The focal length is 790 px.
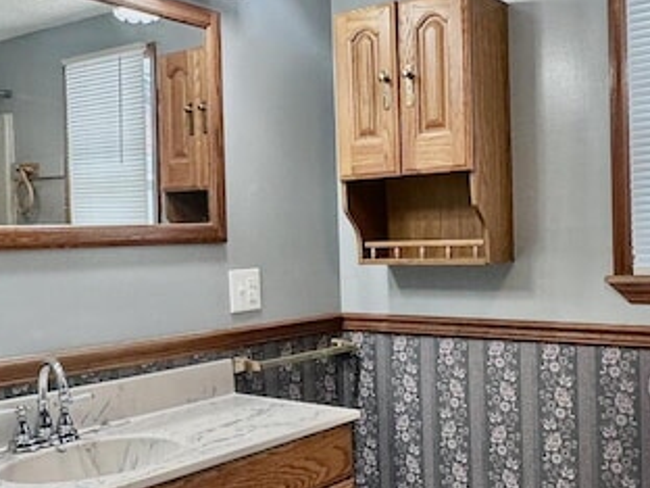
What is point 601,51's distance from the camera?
85.6 inches

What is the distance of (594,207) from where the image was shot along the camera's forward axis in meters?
2.20

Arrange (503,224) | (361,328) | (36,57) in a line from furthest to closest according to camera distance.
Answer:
(361,328) > (503,224) > (36,57)

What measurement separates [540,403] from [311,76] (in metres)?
1.30

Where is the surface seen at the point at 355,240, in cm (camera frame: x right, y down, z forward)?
(11, -1, 274)

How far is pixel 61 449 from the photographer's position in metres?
1.81

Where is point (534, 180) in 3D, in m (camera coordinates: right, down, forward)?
(0.62, -0.19, 2.31)

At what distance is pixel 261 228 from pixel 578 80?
3.43ft

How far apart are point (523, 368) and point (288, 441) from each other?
33.0 inches

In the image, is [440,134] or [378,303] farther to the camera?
[378,303]

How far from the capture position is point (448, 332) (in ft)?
8.16

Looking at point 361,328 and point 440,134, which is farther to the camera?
point 361,328

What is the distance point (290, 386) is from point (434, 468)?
21.0 inches

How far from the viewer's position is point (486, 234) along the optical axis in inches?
88.8

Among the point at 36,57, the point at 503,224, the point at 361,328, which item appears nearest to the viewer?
the point at 36,57

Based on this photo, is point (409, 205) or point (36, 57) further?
point (409, 205)

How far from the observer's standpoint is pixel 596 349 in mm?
2181

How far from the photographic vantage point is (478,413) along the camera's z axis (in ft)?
7.95

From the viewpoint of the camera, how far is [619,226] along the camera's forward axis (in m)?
2.15

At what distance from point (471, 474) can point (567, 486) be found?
32cm

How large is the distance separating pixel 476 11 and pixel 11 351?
4.91ft

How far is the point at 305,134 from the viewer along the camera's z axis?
2.67 metres

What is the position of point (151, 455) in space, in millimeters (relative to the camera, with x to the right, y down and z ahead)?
(-406, 497, 1876)
